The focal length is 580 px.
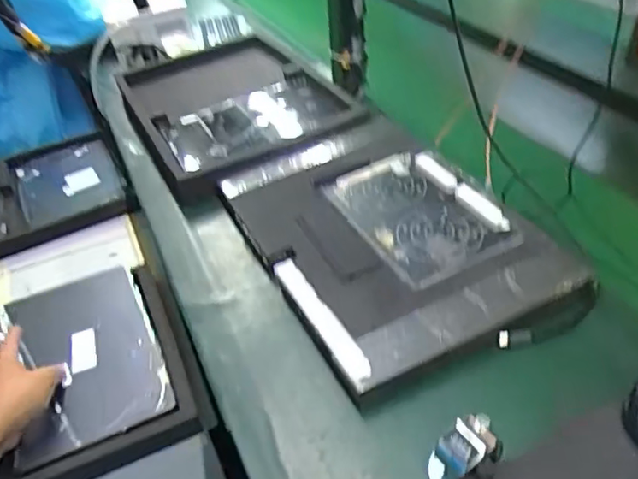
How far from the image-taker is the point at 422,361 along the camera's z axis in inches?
19.70

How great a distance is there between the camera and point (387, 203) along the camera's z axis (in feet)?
2.14

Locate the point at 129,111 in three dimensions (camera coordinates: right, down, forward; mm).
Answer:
(-287, -194, 875)

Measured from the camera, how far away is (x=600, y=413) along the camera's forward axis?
0.43m

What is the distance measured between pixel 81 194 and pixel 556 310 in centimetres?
76.3

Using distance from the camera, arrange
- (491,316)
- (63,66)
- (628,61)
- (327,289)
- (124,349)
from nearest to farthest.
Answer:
(491,316) < (327,289) < (124,349) < (628,61) < (63,66)

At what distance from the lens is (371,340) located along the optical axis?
1.662ft

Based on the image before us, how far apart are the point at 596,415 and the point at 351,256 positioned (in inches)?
10.37

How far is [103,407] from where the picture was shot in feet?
2.10

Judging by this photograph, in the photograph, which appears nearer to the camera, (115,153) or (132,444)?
(132,444)

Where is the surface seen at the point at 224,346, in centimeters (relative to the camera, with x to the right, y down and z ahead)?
(-9.2, 10.4, 56.0)

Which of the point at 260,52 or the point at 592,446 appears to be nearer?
the point at 592,446

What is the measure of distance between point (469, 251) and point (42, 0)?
949 millimetres

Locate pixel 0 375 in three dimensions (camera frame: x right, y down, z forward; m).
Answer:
(-0.318, 0.136, 0.576)

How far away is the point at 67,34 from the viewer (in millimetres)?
1116

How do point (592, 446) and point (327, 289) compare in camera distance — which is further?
point (327, 289)

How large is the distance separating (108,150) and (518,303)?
791 millimetres

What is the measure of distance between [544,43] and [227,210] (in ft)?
2.52

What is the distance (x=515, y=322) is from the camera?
1.730ft

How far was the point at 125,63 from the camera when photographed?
1.04 meters

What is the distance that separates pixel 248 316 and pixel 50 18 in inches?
33.17

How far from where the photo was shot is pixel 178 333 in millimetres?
703

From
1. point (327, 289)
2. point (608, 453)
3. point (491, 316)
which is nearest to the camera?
point (608, 453)
